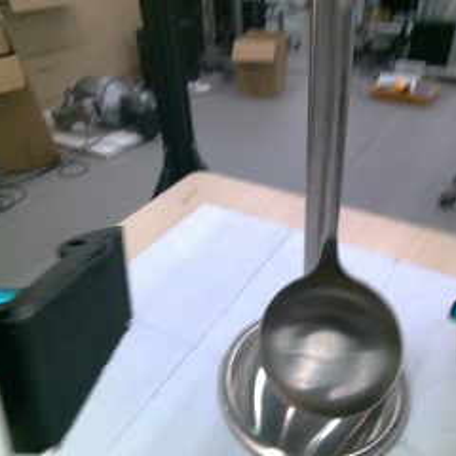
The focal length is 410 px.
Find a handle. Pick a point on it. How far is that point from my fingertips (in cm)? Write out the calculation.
Where the fingertips would meet: at (301, 255), depth ≈ 11.4 cm
Handle: at (320, 200), depth ≈ 22.6 cm
Forward = object depth - fingertip depth = 22.6 - 11.4 = 11.2 cm
Right of the fingertips ≈ 2.0 cm
Down from the fingertips ≈ -2.3 cm
Straight-line distance = √(forward² + right² + down²) = √(11.2² + 2.0² + (-2.3)²) = 11.6 cm
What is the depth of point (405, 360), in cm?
34.0
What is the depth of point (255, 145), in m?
2.244
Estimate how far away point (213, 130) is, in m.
2.418
